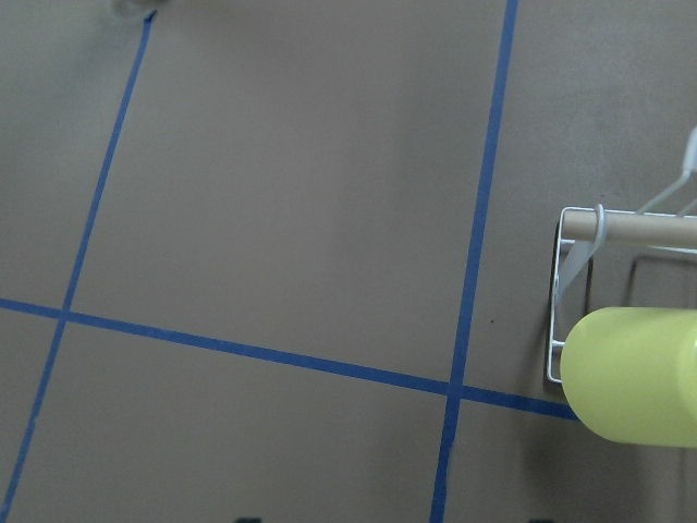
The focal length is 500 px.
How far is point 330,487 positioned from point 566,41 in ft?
1.374

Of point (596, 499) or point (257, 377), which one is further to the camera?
point (257, 377)

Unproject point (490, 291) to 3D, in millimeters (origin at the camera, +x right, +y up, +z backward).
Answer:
(111, -25, -397)

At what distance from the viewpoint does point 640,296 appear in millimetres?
363

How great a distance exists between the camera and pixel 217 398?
1.443 ft

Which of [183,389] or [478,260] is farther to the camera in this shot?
[183,389]

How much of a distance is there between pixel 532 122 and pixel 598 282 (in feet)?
0.474

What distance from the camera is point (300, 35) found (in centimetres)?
51.4

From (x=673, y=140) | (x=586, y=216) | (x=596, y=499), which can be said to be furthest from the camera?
(x=673, y=140)

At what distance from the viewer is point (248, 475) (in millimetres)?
415

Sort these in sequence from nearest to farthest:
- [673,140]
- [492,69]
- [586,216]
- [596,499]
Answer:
1. [586,216]
2. [596,499]
3. [673,140]
4. [492,69]

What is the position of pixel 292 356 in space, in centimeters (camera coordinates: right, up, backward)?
(-4.9, -8.3, -43.0)

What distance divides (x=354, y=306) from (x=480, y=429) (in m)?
0.137

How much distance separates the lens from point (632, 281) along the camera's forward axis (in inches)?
14.45

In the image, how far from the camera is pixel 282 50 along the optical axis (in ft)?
1.691

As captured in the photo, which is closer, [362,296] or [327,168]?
[362,296]

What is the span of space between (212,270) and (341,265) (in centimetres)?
12.7

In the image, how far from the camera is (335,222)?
0.450 m

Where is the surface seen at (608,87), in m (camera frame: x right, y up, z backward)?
(0.212, 0.141, -0.412)

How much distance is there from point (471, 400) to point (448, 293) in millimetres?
84

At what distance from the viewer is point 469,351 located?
0.390m

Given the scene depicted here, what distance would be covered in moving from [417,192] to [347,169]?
0.070 metres

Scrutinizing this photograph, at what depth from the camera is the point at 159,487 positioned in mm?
434
